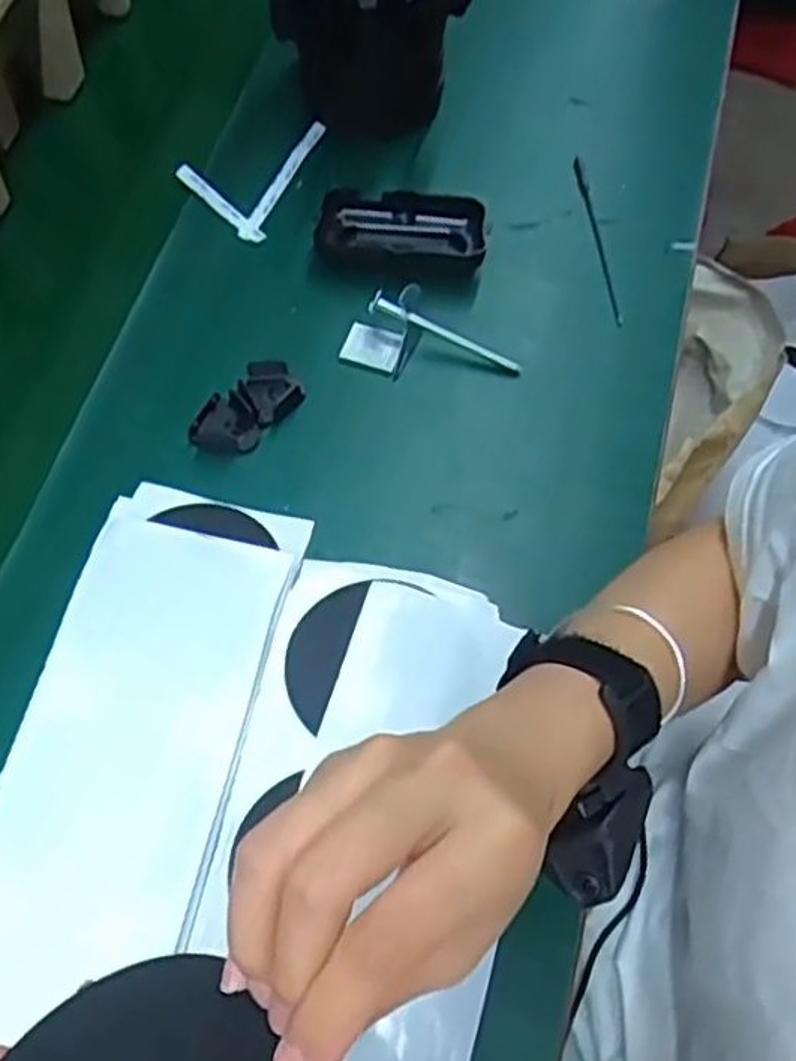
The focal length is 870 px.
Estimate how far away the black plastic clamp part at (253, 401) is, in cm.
52.2
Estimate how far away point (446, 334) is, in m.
0.53
